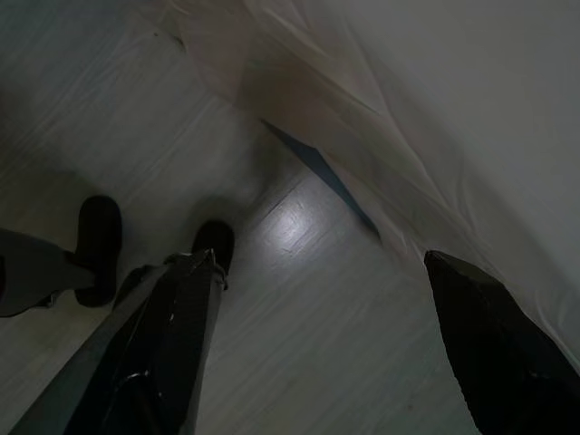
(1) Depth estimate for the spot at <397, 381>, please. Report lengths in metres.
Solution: 0.67
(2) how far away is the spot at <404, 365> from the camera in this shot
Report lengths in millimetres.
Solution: 668
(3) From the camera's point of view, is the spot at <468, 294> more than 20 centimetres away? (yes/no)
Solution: No
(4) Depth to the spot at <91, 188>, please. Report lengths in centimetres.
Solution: 61
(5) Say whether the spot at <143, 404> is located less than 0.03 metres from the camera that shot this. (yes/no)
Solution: No
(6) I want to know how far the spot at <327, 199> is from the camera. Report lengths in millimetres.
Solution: 631
